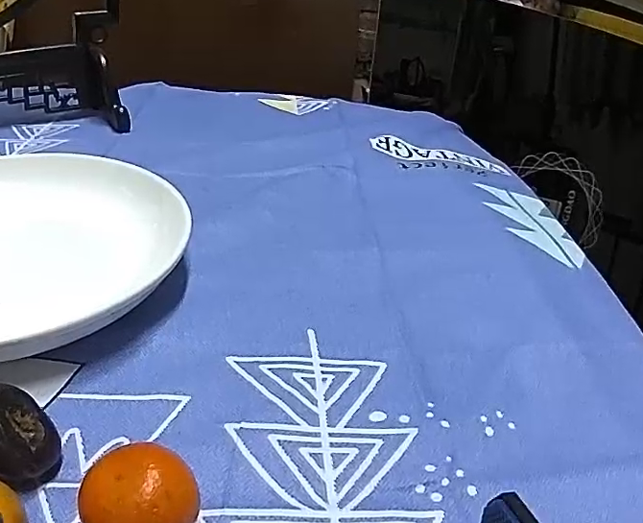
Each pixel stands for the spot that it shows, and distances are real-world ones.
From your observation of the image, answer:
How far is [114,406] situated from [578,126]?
1.339 m

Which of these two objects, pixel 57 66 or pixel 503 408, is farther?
pixel 57 66

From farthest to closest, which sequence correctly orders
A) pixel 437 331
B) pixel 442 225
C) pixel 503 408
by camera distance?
pixel 442 225
pixel 437 331
pixel 503 408

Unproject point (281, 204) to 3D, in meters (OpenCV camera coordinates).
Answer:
(-0.032, -0.047, 0.487)

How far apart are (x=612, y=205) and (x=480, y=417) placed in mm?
1321

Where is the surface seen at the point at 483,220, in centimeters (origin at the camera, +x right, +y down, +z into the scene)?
(14.2, -3.8, 50.6)

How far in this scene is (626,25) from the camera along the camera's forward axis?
4.135 feet

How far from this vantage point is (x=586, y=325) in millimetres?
378

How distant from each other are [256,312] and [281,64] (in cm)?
108.7

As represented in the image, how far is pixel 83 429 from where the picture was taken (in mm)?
248

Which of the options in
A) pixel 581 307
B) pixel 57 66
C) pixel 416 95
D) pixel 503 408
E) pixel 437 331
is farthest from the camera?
pixel 416 95

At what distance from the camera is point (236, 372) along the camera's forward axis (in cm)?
30.1

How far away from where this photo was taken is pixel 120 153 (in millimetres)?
573

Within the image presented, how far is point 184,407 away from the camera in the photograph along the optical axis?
272mm

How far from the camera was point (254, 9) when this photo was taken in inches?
49.82

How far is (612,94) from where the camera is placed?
1.286 metres

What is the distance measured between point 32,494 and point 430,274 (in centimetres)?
29.5

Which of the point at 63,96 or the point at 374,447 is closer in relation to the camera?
the point at 374,447

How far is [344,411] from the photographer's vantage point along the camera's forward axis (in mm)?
285

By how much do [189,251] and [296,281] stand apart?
0.080 meters

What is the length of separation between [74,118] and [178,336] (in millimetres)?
465

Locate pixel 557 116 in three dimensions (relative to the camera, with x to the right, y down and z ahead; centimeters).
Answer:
(56.3, -35.3, 130.3)
